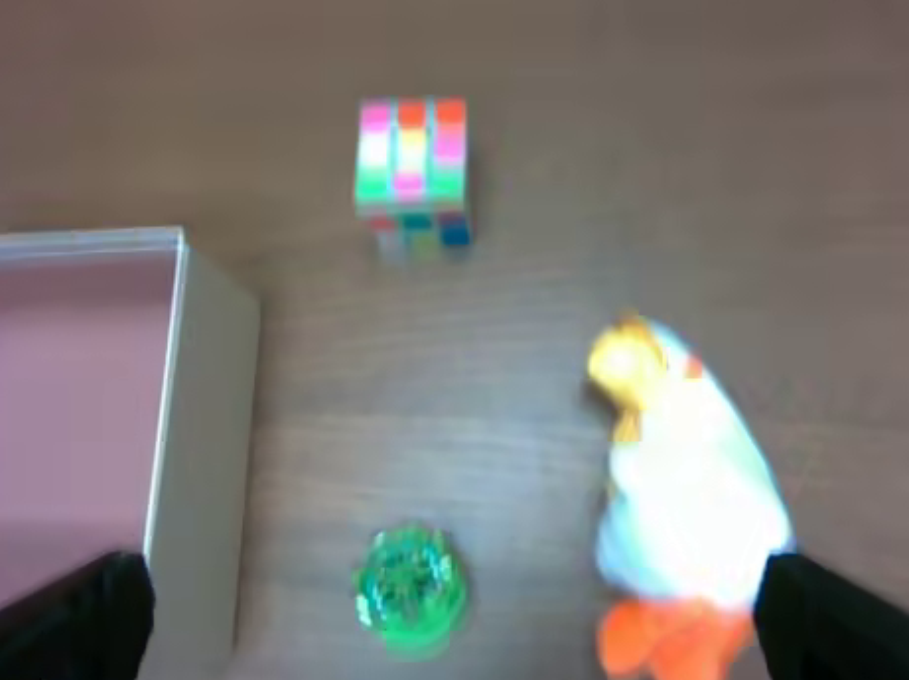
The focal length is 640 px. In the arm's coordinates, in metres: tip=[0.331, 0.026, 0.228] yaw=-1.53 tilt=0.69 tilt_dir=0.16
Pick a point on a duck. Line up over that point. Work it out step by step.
Duck: at (689, 491)
Going straight down, the gripper lands at: (493, 541)
Offset right in the picture ≈ 0.084 m
Offset up in the picture ≈ 0.022 m
Picture right, in the arm's axes = (cos(yaw), sin(yaw)) = (cos(-1.53), sin(-1.53)) = (0.041, -0.999)
Picture up, in the arm's axes = (-sin(yaw), cos(yaw)) = (0.999, 0.041)
Move = offset right * picture right + offset up * picture up = 0.084 * (0.041, -0.999) + 0.022 * (0.999, 0.041) = (0.025, -0.083) m
New position = tip + move = (0.331, 0.026) + (0.025, -0.083) = (0.356, -0.057) m
Distance to move = sqrt(0.025^2 + (-0.083)^2) = 0.087 m
Lined up to begin with (within 0.02 m)? 0.087 >= 0.02, so no
